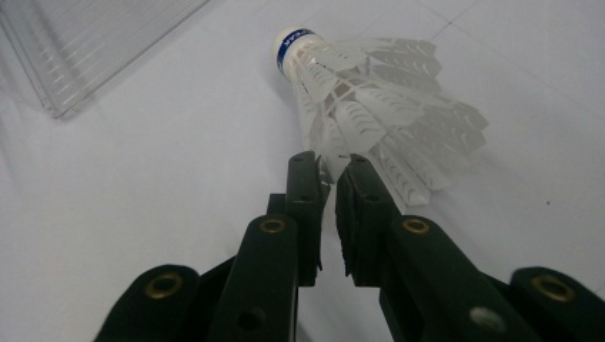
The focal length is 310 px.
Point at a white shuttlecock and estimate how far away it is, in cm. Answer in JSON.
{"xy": [377, 113], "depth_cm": 10.3}
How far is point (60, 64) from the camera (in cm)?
20.4
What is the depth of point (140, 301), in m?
0.055
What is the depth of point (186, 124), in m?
0.171
